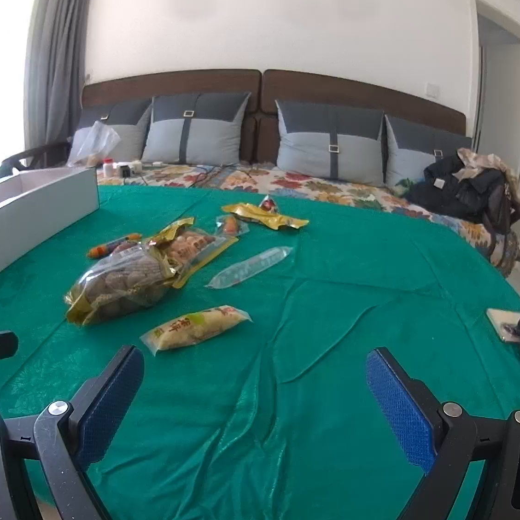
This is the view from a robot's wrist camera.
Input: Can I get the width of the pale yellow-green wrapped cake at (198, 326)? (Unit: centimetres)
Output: 2.9 centimetres
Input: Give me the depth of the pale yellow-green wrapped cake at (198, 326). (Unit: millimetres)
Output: 255 millimetres
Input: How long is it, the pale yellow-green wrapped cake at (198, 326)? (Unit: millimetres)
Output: 104 millimetres
